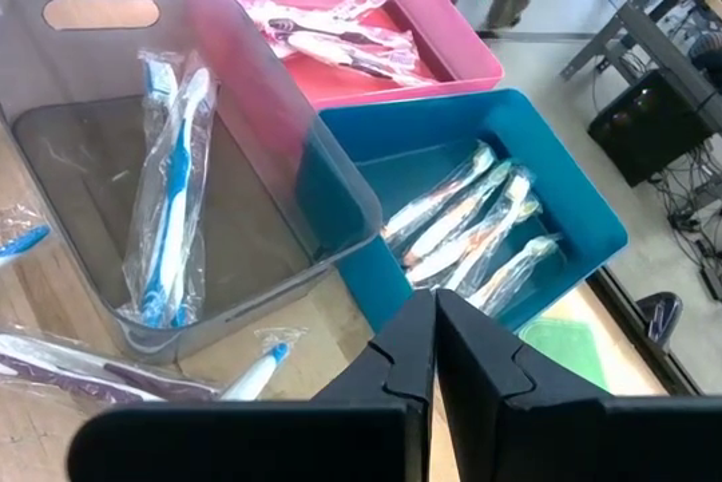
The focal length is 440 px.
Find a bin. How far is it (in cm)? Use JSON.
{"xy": [292, 208], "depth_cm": 30.9}
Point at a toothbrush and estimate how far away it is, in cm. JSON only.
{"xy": [167, 267], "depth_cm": 21.6}
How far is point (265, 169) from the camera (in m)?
0.314
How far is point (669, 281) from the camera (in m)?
2.215
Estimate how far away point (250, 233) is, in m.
0.287
